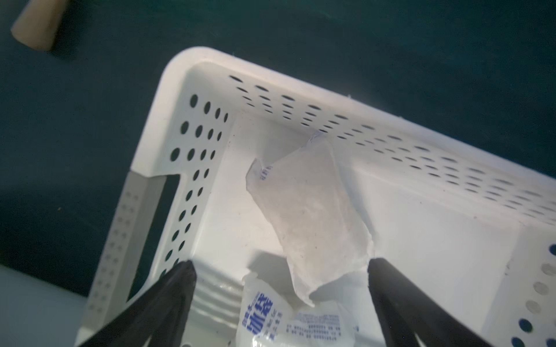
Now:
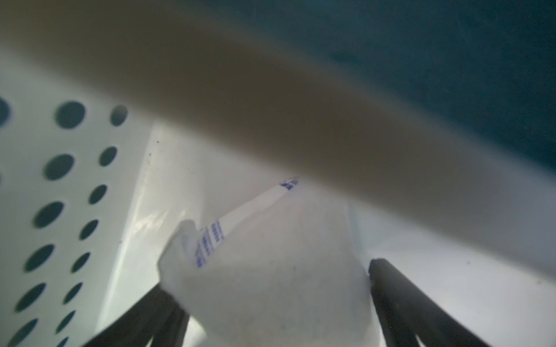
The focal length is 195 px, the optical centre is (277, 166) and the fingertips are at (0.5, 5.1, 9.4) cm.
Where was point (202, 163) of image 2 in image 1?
[261, 142]
